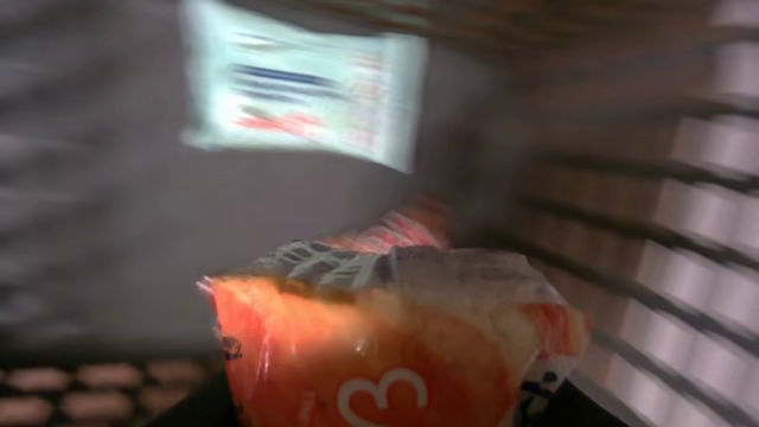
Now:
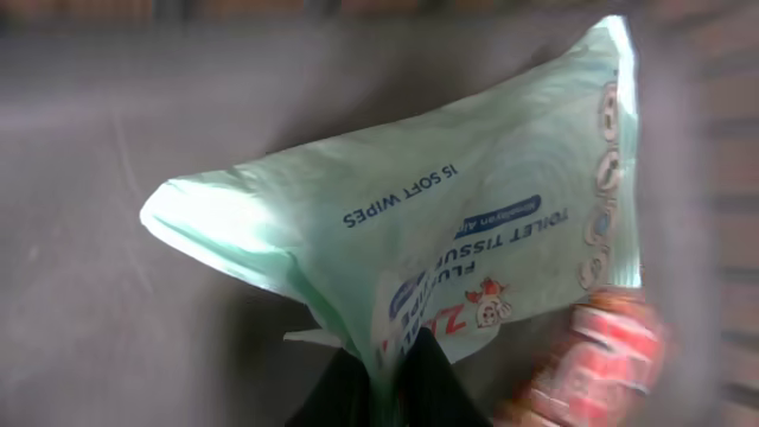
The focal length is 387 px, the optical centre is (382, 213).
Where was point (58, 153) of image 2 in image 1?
[162, 29]
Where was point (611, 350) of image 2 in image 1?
[406, 242]
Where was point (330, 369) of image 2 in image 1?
on the gripper
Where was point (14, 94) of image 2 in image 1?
out of view
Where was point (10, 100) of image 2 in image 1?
out of view
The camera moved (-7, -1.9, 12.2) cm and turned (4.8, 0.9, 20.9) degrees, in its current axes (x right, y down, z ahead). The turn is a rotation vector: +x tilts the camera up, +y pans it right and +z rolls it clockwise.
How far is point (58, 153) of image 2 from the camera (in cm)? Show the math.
In image 1: (162, 29)
Lens distortion: small
With the camera's turn undone = (162, 29) rotated by (-4.8, -0.9, -20.9) degrees = (115, 154)
Parallax in x = 115 - 58 = 57 px
Pixels from centre = 115 - 382 = -267 px
Depth = (focal length · move right - pixels from centre · move ahead) / parallax = (387 · (-7) - (-267) · 12.2) / 57 = (-2709 - (-3257.4)) / 57 = 548.4 / 57 = 9.6 cm
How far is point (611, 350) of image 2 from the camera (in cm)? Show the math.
In image 1: (406, 242)
Lens distortion: small
With the camera's turn undone = (406, 242) rotated by (-4.8, -0.9, -20.9) degrees = (415, 265)
Parallax in x = 415 - 611 = -196 px
Pixels from centre = 415 - 382 = 33 px
Depth = (focal length · move right - pixels from centre · move ahead) / parallax = (387 · (-7) - 33 · 12.2) / (-196) = (-2709 - 402.6) / (-196) = -3111.6 / (-196) = 15.9 cm
